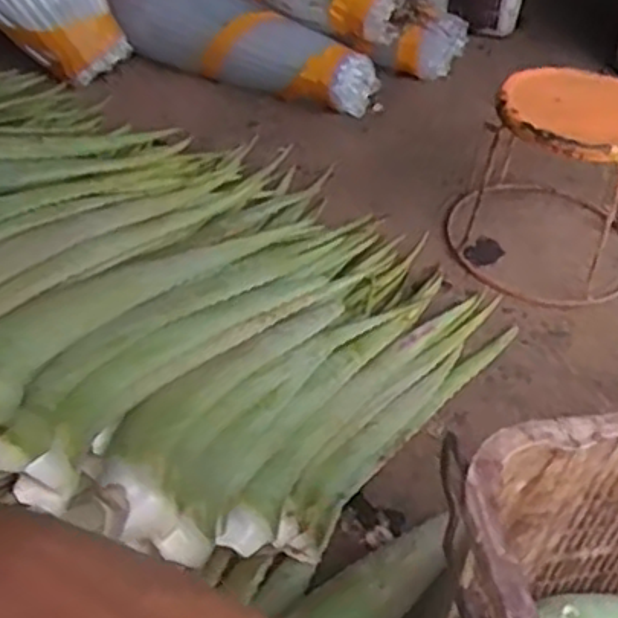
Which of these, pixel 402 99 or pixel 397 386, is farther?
pixel 402 99

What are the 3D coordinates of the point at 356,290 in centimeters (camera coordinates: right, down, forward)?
(6.1, -2.4, 111.5)

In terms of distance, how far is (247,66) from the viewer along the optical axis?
1.343m

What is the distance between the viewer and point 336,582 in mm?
866

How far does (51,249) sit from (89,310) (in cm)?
6.9

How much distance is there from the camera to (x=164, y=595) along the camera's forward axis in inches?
12.59

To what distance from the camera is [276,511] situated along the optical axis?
2.893ft

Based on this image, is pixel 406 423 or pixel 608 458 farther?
pixel 406 423

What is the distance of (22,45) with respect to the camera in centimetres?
116.9

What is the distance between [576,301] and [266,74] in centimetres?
58.3

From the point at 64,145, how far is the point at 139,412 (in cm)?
31.6

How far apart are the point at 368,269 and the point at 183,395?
1.283 feet

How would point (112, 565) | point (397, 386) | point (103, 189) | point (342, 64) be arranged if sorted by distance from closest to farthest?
point (112, 565), point (103, 189), point (397, 386), point (342, 64)

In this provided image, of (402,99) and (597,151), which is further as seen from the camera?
(402,99)

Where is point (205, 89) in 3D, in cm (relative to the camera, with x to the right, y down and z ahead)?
(-16.0, -33.9, 135.2)

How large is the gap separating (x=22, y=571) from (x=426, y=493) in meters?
0.738

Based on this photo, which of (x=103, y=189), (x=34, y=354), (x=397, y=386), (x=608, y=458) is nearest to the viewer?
(x=608, y=458)

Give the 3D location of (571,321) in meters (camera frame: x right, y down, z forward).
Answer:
(0.361, 0.017, 1.186)

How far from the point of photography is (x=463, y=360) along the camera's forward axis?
43.39 inches

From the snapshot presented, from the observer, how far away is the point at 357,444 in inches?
37.66

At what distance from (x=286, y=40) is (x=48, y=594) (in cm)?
113.8

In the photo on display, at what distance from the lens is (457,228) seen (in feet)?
4.071

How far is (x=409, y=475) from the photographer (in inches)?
39.44
